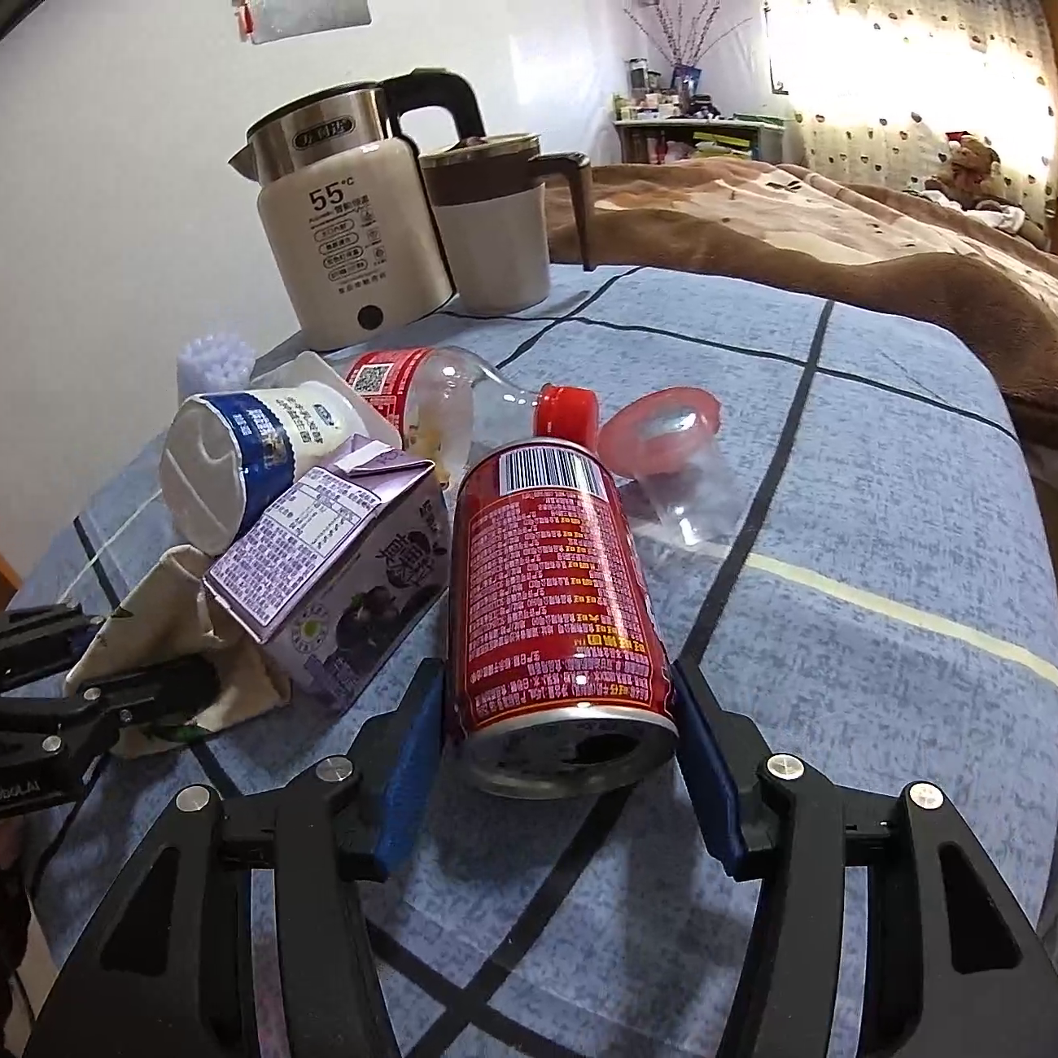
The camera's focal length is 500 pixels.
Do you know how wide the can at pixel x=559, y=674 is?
around 5 cm

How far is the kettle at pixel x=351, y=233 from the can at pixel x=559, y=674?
around 36 cm

